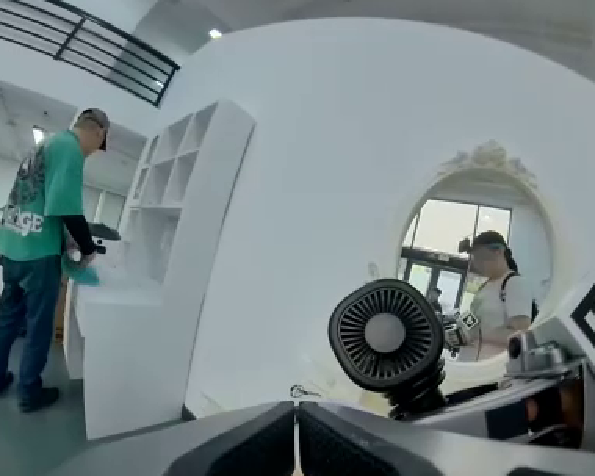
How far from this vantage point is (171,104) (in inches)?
109.64

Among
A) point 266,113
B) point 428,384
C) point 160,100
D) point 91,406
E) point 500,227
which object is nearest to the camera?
point 428,384

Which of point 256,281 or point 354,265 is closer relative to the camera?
point 354,265

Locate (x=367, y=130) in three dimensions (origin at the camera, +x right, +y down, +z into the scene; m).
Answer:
(0.273, -0.433, 0.924)

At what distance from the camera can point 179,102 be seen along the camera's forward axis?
8.436 ft

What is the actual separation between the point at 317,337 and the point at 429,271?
43.7 cm

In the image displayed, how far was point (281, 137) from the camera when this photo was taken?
1.224m

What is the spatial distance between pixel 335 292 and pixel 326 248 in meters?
0.168

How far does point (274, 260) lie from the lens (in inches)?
39.36

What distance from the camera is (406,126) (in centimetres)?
82.9

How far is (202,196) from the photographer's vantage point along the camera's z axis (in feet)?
3.927

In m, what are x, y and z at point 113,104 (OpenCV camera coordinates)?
(-2.262, -1.822, 2.458)

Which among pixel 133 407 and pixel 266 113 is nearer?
pixel 133 407

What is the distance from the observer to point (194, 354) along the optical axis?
1150mm

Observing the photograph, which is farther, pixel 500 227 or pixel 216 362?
pixel 216 362

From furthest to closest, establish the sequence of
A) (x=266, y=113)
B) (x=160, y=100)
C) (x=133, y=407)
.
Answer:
1. (x=160, y=100)
2. (x=266, y=113)
3. (x=133, y=407)

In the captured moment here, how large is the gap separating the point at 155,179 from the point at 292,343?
1.488m

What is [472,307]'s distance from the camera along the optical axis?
57.9 cm

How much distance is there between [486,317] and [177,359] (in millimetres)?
1384

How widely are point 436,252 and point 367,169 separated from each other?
0.388 metres

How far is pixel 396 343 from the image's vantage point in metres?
0.129

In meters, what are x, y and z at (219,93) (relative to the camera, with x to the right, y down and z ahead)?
(-0.641, -1.270, 1.910)

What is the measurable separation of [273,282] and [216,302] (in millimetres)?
393
